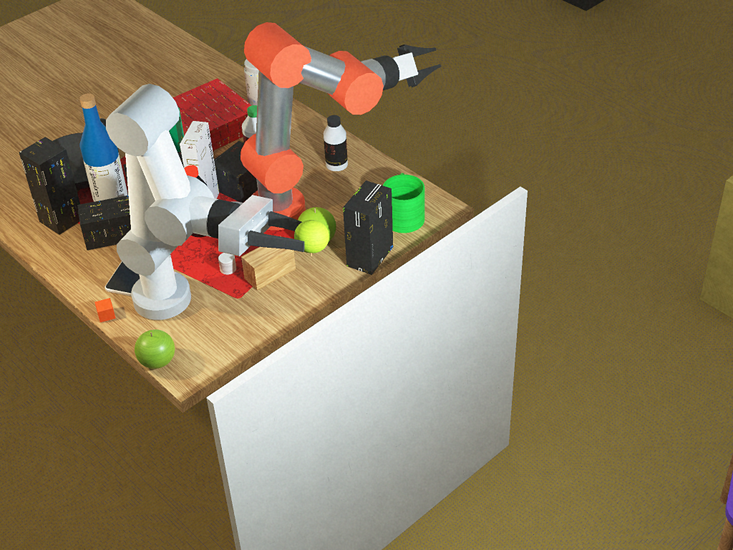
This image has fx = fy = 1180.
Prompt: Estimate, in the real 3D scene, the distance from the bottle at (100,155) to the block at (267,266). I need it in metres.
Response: About 0.44 metres

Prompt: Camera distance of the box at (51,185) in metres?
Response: About 2.49 metres

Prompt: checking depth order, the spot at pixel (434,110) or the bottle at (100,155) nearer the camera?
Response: The bottle at (100,155)

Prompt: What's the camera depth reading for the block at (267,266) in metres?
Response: About 2.40 metres

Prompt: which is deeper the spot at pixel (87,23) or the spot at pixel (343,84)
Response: The spot at pixel (87,23)

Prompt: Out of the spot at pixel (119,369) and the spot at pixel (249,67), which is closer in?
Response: The spot at pixel (249,67)

